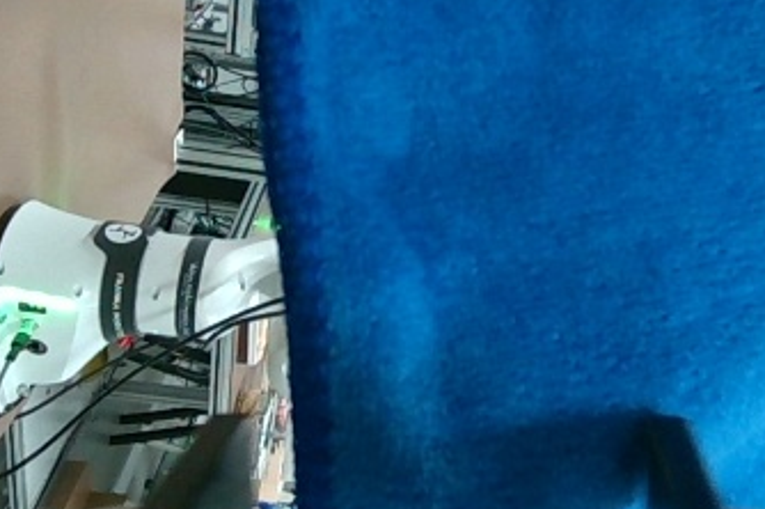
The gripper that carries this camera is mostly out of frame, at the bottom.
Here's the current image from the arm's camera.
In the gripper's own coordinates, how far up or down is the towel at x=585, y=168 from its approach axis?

2.4 in up.

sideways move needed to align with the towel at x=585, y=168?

0.9 in to the right.

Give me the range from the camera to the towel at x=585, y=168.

5.3 in.

